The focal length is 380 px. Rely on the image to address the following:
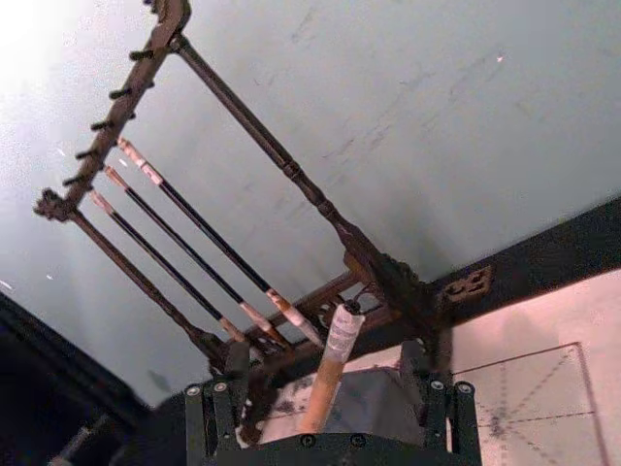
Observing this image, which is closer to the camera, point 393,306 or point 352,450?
point 352,450

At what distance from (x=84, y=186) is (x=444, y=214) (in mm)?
366

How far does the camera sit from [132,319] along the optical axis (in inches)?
29.57

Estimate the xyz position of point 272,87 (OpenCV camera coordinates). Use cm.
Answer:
(-3.6, -14.5, 37.9)

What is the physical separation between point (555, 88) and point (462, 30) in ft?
0.28

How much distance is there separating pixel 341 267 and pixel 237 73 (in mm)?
251

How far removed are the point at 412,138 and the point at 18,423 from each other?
1.00 metres

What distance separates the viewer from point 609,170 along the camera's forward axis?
1.016 feet

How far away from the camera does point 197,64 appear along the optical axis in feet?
0.89

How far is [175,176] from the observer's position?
0.49 meters

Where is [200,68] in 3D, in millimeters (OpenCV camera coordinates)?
(-77, -118, 273)

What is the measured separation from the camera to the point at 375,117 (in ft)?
1.18

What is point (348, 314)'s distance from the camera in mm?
187

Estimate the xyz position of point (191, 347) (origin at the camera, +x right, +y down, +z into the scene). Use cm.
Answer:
(-22.2, 21.6, 72.5)

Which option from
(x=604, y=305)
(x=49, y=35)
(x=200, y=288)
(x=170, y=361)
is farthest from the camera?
(x=170, y=361)

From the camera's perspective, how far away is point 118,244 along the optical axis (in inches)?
24.56

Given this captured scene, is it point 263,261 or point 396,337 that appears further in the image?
point 263,261

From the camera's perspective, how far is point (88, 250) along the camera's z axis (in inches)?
26.32

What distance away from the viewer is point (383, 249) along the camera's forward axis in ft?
1.43

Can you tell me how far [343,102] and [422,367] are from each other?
0.28m

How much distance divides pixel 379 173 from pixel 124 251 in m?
0.46

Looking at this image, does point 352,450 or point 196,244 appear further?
point 196,244

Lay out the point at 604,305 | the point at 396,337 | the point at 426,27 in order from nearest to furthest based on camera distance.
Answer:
the point at 604,305, the point at 426,27, the point at 396,337
